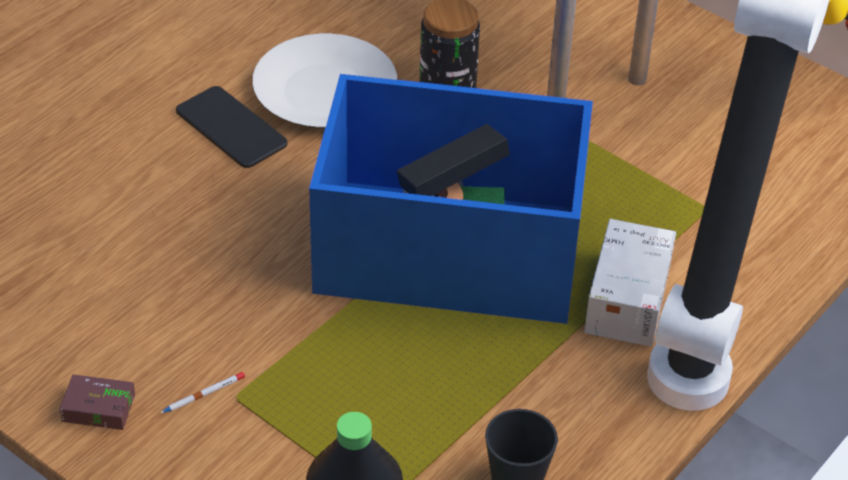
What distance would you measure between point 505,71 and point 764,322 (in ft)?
1.745

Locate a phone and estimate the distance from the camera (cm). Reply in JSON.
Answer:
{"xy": [231, 126], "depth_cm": 228.1}

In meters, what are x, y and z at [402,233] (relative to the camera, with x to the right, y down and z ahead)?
(-0.024, -0.007, 1.995)

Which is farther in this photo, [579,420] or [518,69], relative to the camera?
[518,69]

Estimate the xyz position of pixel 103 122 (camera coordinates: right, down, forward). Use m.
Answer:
(-0.413, -0.151, 2.293)

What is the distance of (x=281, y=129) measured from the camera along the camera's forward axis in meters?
2.292

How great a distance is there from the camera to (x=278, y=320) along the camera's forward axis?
2.058 metres

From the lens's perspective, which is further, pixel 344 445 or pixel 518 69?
pixel 518 69

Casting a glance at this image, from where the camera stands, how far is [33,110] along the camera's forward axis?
2.306m

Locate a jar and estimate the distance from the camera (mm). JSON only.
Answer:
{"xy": [449, 44], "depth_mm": 2249}

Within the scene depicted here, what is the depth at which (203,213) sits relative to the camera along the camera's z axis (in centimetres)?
218.0

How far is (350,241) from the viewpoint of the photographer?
2.015m

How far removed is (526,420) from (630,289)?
230mm

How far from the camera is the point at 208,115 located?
2.295 metres

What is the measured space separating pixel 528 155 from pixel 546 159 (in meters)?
0.022

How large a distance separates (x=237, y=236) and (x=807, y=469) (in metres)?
1.164

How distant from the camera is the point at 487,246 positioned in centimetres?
199.1

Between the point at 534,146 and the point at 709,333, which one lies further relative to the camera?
the point at 534,146

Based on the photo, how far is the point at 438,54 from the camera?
226.4cm
